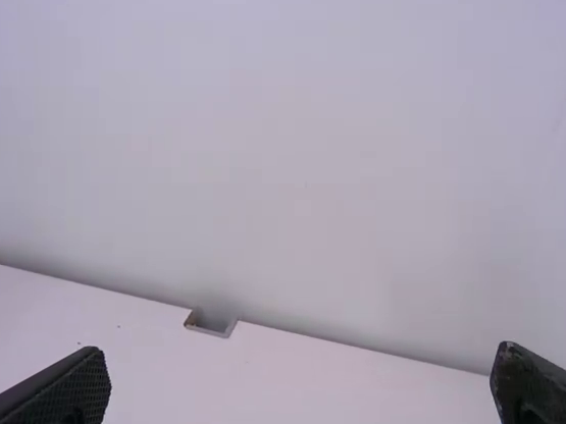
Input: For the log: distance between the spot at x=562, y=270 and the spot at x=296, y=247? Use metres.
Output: 0.274
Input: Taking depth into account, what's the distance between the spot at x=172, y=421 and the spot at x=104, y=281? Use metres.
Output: 0.272
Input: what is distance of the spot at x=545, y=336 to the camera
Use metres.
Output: 0.423
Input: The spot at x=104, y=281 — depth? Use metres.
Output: 0.606
